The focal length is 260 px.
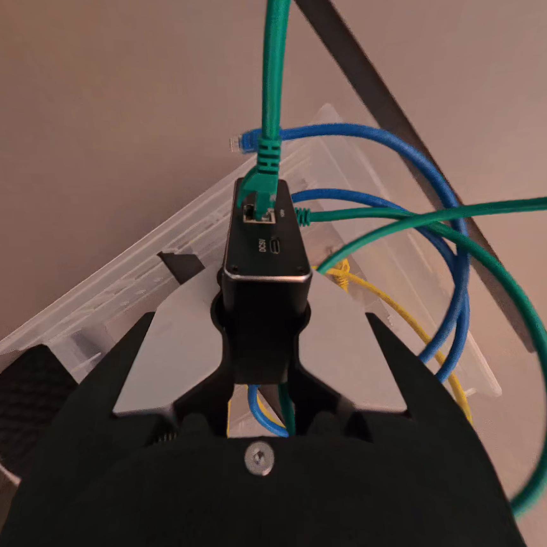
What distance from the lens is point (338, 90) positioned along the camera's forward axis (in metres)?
0.243

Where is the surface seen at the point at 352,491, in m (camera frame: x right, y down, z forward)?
(0.014, 0.039, 0.045)

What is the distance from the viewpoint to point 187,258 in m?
0.215

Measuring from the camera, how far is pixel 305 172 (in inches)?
8.40

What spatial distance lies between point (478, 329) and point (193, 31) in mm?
400

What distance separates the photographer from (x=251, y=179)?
0.091 m

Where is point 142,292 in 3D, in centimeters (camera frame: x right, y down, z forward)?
(-13.3, 1.9, 25.2)

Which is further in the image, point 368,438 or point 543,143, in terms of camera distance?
point 543,143

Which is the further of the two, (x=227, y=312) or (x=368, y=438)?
(x=227, y=312)

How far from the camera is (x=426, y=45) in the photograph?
0.784 feet

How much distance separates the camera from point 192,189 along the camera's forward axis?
25.4 centimetres

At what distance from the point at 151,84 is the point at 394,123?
23.1 cm

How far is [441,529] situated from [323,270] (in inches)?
3.94

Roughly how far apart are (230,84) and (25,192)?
0.233 meters

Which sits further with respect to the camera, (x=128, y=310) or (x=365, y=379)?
(x=128, y=310)

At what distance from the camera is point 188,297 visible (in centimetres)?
10.0

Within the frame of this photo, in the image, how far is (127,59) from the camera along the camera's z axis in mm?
238

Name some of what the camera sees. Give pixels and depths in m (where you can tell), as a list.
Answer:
- black switch (265,272): 0.080 m
- clear plastic bin (124,288)
- blue cord (420,160)
- yellow cord (398,307)
- green cord (271,73)
